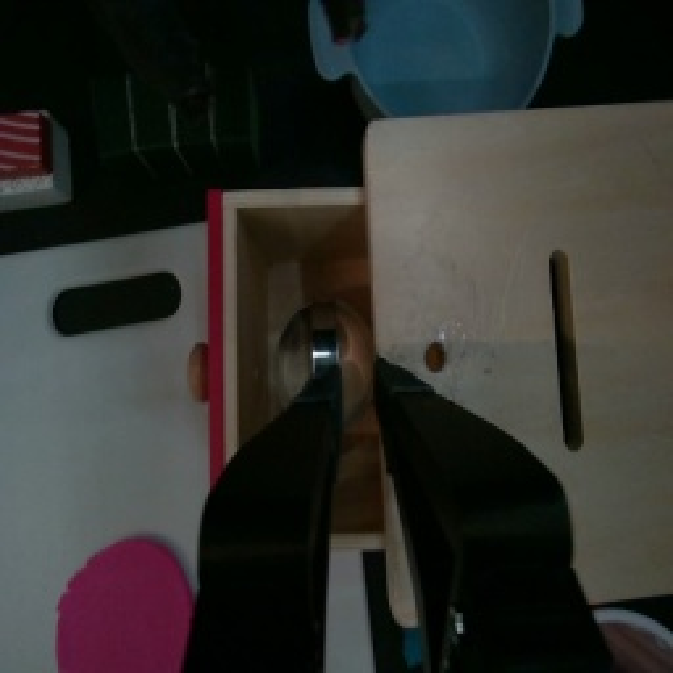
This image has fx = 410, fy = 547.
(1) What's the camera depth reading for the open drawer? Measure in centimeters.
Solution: 23.7
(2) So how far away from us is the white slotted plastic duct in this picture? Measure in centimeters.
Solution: not in this picture
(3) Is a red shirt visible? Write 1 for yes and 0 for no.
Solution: 0
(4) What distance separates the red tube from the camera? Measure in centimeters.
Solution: no red tube in this image
